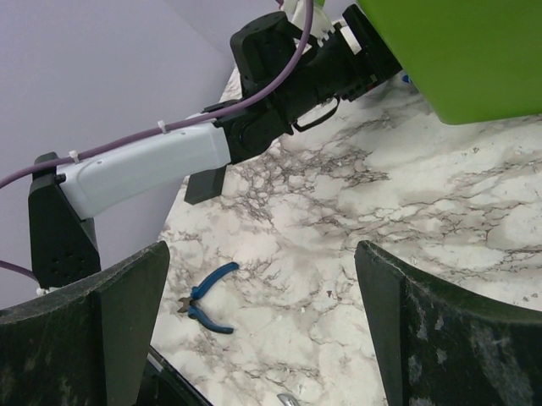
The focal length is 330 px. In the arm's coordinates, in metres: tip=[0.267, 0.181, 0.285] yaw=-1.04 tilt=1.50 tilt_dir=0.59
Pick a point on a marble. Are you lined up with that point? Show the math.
Marble: at (445, 194)
Where the gripper would land if lowered straight down: (448, 345)
Error right in the picture ≈ 0.045 m
Error up in the picture ≈ 0.157 m
Picture right, in the arm's axes = (cos(yaw), sin(yaw)) = (cos(-1.04), sin(-1.04)) = (0.506, -0.862)
Picture up, in the arm's axes = (-sin(yaw), cos(yaw)) = (0.862, 0.506)
Move = error right * picture right + error up * picture up = 0.045 * (0.506, -0.862) + 0.157 * (0.862, 0.506) = (0.158, 0.041) m
Target = tip + move = (0.267, 0.181) + (0.158, 0.041) = (0.425, 0.222) m
Distance to move = sqrt(0.158^2 + 0.041^2) = 0.163 m
Lined up (within 0.02 m)? 0.163 >= 0.02, so no
